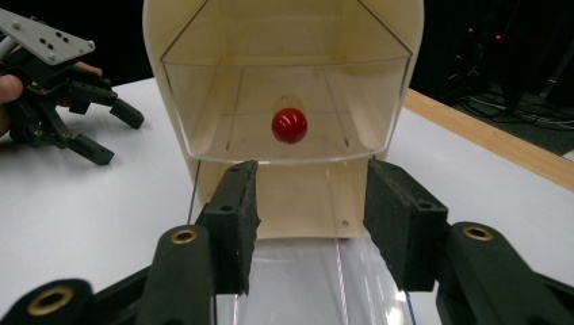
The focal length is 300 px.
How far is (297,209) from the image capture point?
259 millimetres

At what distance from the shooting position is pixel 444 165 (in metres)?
0.33

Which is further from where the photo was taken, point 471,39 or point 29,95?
point 471,39

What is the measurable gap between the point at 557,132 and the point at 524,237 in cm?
179.7

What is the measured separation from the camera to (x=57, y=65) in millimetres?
289

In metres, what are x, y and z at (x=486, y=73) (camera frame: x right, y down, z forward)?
(1.265, -0.559, 1.845)

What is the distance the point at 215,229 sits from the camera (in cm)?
7.1

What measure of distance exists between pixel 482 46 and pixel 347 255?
201.0cm

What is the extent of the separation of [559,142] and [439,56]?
2.424 ft

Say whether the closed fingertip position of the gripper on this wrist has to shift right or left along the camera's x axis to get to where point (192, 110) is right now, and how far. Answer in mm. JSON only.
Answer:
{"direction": "left", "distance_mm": 65}

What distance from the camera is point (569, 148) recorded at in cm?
143.9

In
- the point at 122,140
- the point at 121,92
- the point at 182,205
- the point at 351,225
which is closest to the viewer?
the point at 351,225

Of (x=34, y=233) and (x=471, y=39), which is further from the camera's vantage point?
(x=471, y=39)

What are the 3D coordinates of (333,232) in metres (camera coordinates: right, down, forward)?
(0.039, 0.058, 0.243)

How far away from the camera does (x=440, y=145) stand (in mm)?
357

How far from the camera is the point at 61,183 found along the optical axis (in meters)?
0.31

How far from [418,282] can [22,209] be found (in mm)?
359

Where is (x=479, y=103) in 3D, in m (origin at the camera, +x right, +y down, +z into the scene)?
(1.172, -0.355, 1.771)

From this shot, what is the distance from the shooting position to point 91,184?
310mm

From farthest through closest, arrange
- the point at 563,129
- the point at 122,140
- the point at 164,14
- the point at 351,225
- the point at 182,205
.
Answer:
the point at 563,129 > the point at 122,140 > the point at 182,205 > the point at 351,225 > the point at 164,14

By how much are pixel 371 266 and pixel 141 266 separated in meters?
0.19

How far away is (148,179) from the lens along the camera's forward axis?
0.32m

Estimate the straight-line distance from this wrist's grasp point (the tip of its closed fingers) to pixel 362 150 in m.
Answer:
0.08

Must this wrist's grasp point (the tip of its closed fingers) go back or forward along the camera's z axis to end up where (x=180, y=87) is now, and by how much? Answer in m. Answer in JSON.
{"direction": "forward", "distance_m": 0.048}

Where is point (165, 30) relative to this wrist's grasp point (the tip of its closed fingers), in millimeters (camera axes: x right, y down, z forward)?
(-72, -75, 40)

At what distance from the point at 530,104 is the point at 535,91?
18.1 centimetres

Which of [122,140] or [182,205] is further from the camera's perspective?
[122,140]
